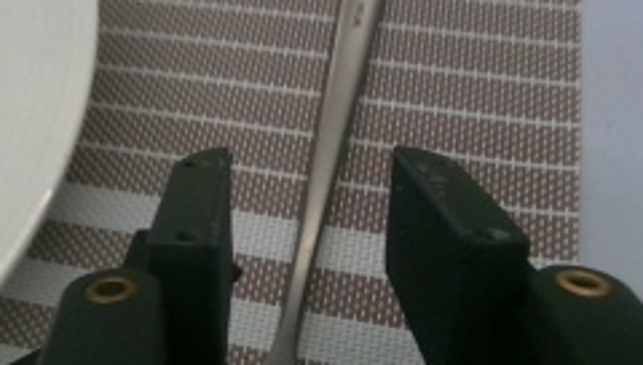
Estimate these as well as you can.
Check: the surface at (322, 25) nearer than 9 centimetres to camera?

No.

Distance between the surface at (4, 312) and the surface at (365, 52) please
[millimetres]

122 millimetres.

